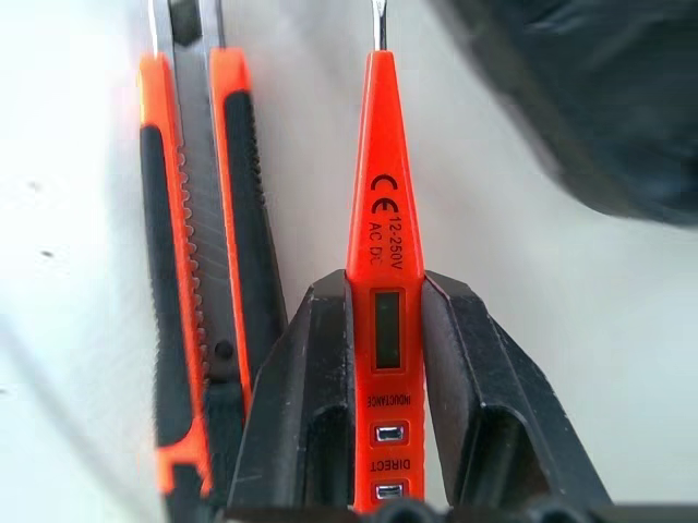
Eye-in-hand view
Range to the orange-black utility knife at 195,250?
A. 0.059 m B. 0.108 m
B
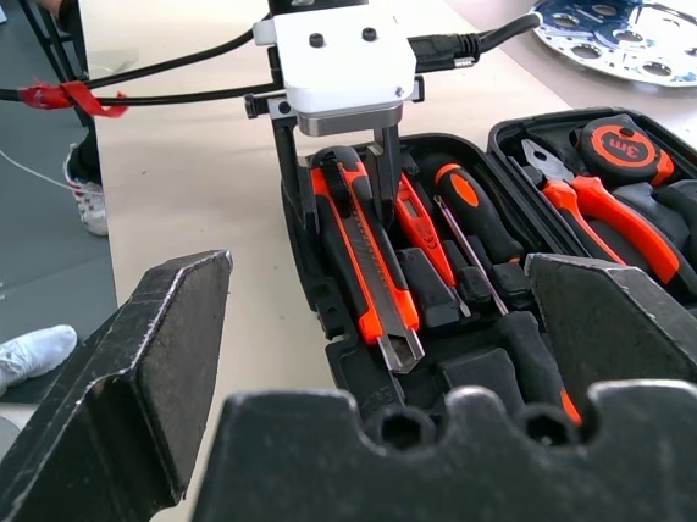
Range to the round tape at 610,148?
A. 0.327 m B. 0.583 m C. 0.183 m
A
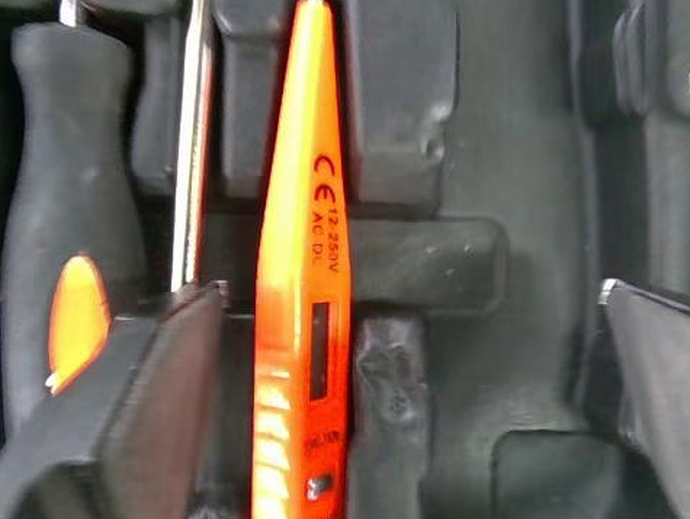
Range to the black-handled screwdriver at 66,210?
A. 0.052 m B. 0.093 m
B
